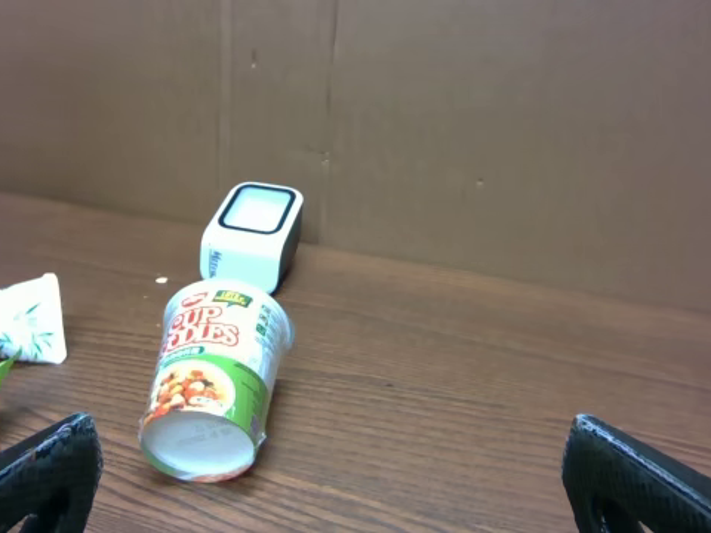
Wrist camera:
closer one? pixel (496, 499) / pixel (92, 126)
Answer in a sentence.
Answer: That would be pixel (496, 499).
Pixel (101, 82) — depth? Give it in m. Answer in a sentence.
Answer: It's 0.638 metres away.
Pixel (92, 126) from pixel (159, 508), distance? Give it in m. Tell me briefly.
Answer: Estimated: 0.582 metres.
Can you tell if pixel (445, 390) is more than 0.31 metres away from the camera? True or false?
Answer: true
